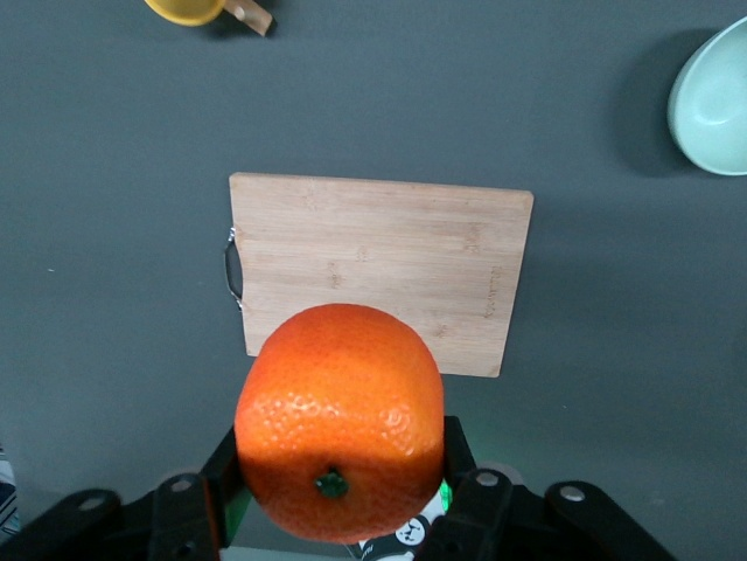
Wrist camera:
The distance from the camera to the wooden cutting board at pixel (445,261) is 516 millimetres.
